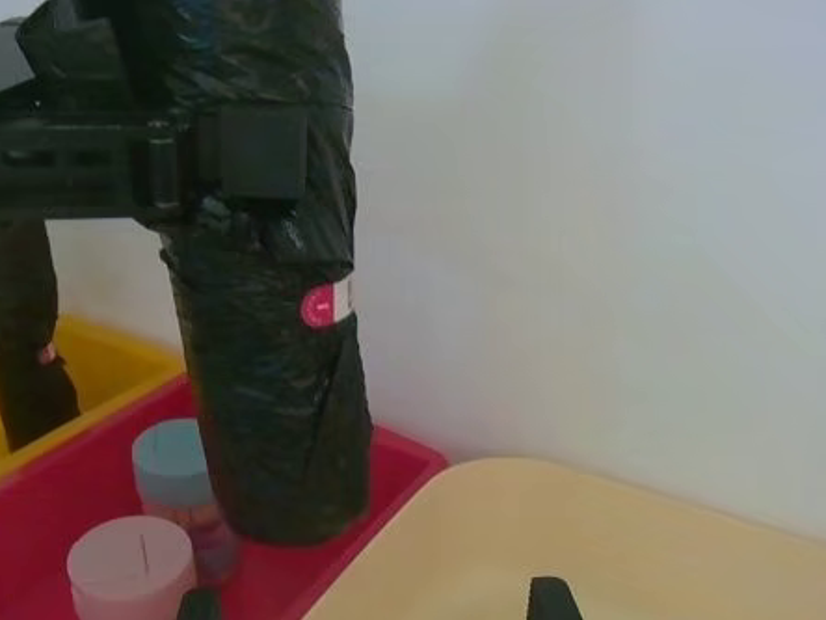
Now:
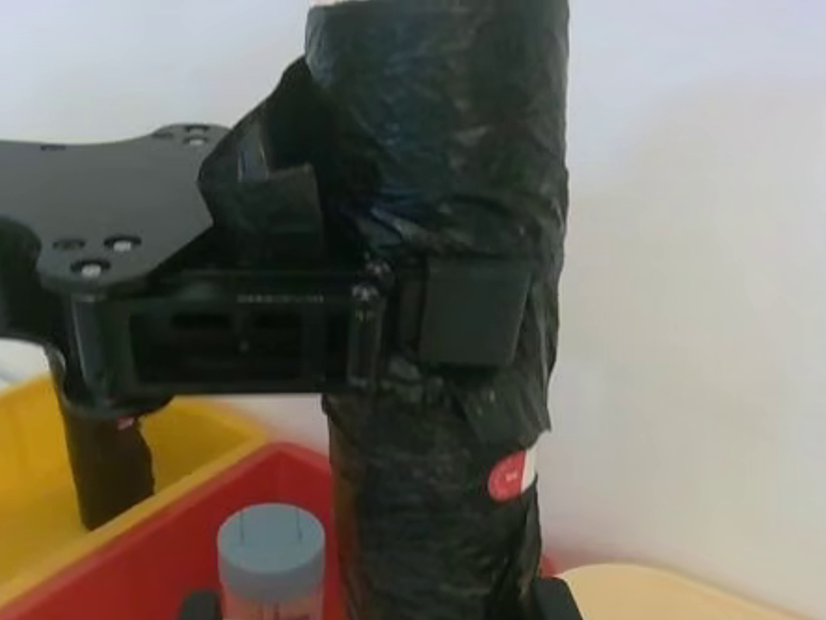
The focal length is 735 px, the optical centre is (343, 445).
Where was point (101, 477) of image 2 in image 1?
[24, 404]
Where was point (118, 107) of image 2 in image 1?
hidden
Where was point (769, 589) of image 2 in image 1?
[632, 471]
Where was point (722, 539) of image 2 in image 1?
[590, 428]
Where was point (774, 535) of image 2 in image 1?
[632, 420]
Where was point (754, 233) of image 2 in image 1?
[595, 142]
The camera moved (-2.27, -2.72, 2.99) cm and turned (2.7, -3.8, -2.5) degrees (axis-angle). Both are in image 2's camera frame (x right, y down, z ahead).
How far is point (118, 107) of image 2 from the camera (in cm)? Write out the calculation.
In image 1: hidden, so can't triangulate
Depth by eye ≈ 42.4 cm
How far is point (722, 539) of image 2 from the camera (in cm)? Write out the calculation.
In image 1: (590, 428)
Lens distortion: small
With the camera's turn undone = (590, 428) rotated by (-2.7, 3.8, 2.5) degrees = (645, 475)
Shift in x = 645 − 722 = -77 px
Pixels from centre = 645 − 343 = 302 px
Depth = (focal length × move right − pixels from centre × move ahead) ÷ shift = (735 × (-2.27) − 302 × 2.99) ÷ (-77) = (-1668.45 − 902.98) ÷ (-77) = -2571.43 ÷ (-77) = 33.4 cm
